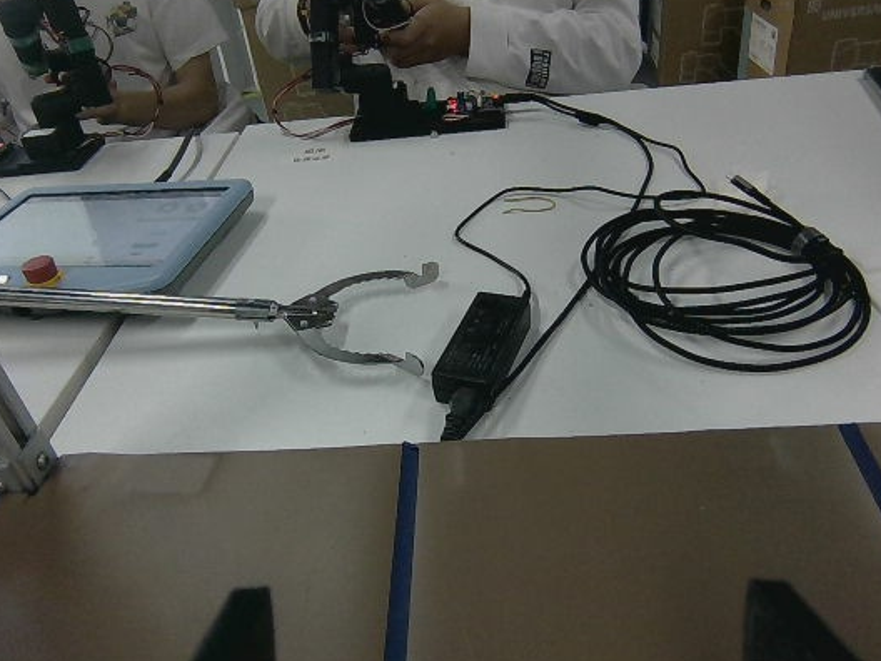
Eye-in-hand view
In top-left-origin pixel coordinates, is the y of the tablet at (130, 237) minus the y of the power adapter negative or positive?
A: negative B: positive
A

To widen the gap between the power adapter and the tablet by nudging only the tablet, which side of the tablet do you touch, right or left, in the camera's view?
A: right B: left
A

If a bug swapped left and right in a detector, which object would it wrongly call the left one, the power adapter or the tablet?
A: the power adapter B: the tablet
A

